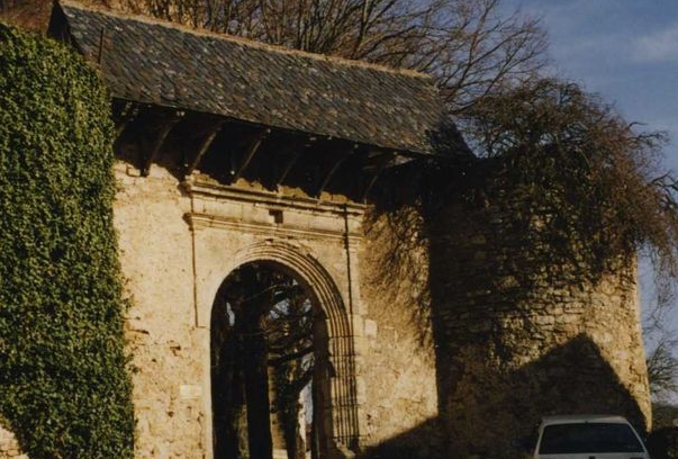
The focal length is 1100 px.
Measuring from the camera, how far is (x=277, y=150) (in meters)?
17.7

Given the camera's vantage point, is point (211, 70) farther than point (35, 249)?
Yes

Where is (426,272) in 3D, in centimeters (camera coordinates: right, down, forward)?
(153, 76, 1926)

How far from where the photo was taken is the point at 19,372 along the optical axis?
1325cm

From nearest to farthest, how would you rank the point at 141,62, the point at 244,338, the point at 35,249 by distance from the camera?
1. the point at 35,249
2. the point at 141,62
3. the point at 244,338

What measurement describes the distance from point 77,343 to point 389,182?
23.5 ft

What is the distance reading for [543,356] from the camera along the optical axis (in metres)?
18.1

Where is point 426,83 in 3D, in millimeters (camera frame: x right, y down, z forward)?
(1688, -2801, 21256)

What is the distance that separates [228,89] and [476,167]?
4.71 m

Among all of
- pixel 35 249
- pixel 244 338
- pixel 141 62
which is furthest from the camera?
pixel 244 338

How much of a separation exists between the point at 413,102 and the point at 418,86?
3.20ft

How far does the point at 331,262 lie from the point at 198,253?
2602 mm

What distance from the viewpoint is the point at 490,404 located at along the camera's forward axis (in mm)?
18222

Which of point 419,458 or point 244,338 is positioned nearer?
point 419,458

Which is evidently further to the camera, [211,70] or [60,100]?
[211,70]

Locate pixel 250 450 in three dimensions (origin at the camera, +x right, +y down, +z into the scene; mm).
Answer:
(-1781, 4432, 22079)

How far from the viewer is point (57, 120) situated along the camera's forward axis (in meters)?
14.4

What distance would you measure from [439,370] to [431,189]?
3.21 meters

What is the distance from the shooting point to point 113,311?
14606mm

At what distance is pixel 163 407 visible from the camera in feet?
50.8

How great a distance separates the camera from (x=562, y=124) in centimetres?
1867

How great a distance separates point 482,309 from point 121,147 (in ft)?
21.9

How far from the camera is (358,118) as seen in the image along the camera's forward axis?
18.5 meters
